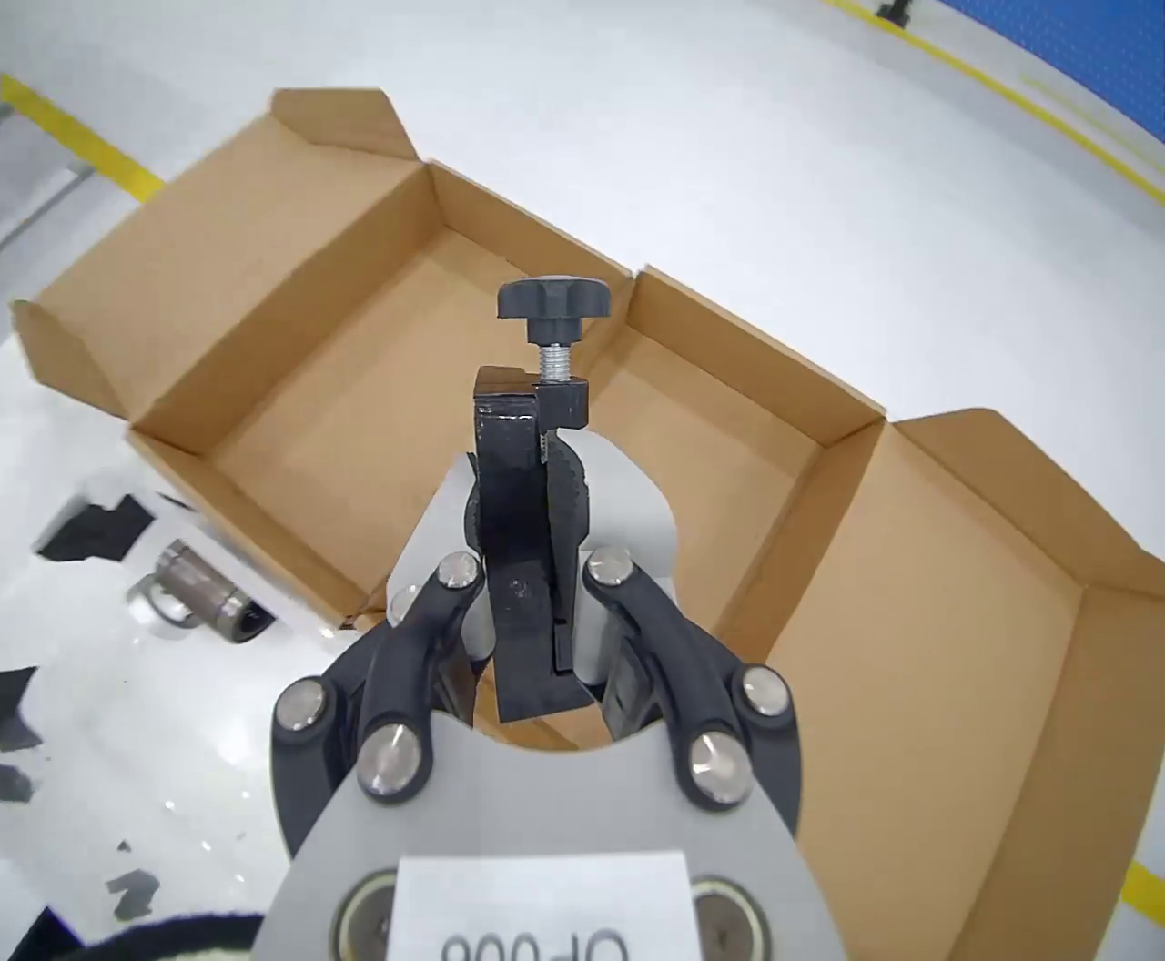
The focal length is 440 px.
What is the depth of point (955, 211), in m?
1.281
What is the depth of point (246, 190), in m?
0.426
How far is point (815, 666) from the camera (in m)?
0.256
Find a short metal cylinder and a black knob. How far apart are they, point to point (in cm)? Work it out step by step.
Short metal cylinder: at (212, 599), depth ≈ 27.3 cm
Black knob: at (552, 305), depth ≈ 12.4 cm
Difference in the image plane ≈ 25.3 cm
Depth difference = 27.3 - 12.4 = 14.9 cm
Straight-line distance = sqrt(difference in the image plane^2 + depth difference^2) = sqrt(25.3^2 + 14.9^2) = 29.4 cm
